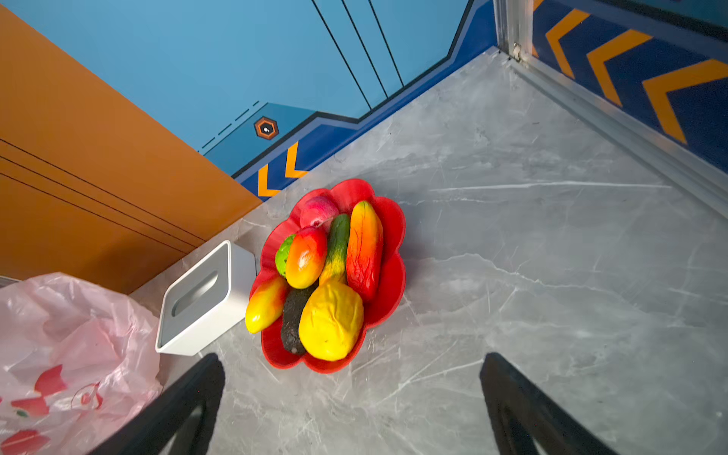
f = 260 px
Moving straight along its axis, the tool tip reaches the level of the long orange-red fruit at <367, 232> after 22.2 cm.
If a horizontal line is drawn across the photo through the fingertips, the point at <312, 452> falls below it.
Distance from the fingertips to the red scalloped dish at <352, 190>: 30.9 cm.
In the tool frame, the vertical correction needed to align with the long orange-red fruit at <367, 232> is 7.2 cm down.
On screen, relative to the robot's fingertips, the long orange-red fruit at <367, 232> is higher.
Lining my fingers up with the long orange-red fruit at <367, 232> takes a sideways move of 1.9 cm to the right.
